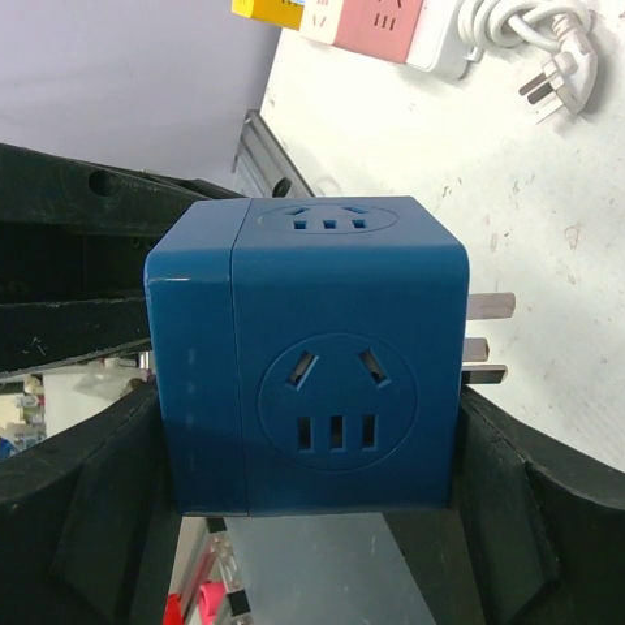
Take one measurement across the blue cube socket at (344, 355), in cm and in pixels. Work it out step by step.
Physical size ≈ 5.7 cm
Opposite edges: (153, 358), (461, 354)
Apparent size = √((461 − 153)² + (358 − 354)²) = 308 px
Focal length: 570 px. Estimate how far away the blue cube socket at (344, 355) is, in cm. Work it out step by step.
Depth = focal length × physical size ÷ apparent size = 570 × 5.7 ÷ 308 = 10.5 cm
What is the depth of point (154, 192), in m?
0.18
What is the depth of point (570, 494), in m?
0.07
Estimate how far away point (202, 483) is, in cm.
11.4
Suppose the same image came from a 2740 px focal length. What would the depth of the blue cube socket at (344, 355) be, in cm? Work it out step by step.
Depth = focal length × physical size ÷ apparent size = 2740 × 5.7 ÷ 308 = 50.7 cm
